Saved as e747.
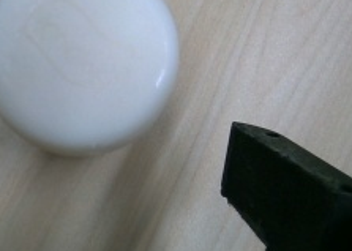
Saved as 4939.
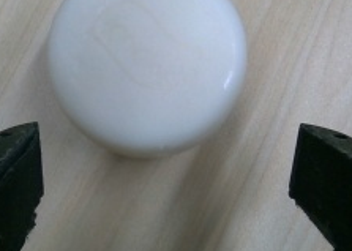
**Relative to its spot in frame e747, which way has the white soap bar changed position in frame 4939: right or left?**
right

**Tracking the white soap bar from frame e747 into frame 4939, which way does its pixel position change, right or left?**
right

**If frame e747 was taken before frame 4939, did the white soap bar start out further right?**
no

